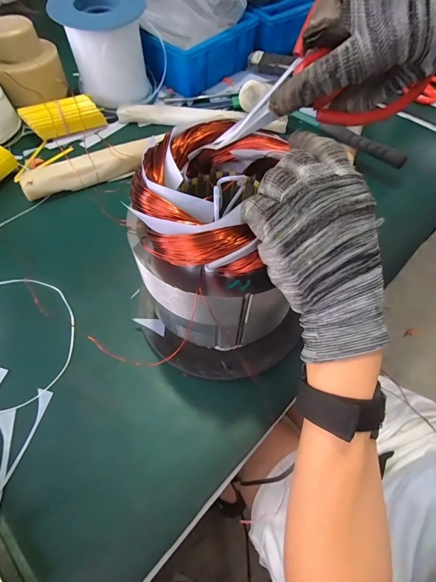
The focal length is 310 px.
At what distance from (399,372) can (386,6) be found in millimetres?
1119

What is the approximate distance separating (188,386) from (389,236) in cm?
32.9

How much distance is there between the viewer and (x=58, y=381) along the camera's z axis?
13.24 inches

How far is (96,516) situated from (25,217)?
1.285 ft

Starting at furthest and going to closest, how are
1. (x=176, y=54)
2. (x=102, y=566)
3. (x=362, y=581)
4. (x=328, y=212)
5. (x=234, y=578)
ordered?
(x=234, y=578) → (x=176, y=54) → (x=102, y=566) → (x=362, y=581) → (x=328, y=212)

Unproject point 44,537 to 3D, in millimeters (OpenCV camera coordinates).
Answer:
(-148, 210, 269)

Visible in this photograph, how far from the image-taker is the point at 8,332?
36.4 centimetres

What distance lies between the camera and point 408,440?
423 mm

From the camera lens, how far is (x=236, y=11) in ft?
1.800

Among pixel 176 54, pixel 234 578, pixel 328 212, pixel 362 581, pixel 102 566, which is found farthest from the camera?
pixel 234 578

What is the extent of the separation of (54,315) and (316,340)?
307mm

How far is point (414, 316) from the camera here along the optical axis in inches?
44.94

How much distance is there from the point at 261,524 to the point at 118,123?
679mm

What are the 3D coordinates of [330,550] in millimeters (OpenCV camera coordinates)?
(74, 170, 206)

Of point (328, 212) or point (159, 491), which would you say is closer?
point (328, 212)

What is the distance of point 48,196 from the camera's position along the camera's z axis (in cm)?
46.9

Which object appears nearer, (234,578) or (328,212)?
(328,212)

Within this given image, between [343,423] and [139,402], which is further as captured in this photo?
[139,402]

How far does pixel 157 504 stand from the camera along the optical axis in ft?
0.963

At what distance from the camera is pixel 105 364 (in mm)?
344

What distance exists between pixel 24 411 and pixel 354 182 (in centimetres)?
36.0

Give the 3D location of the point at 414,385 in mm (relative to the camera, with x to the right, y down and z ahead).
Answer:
(650, 312, 1038)

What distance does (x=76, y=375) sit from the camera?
34.1 centimetres
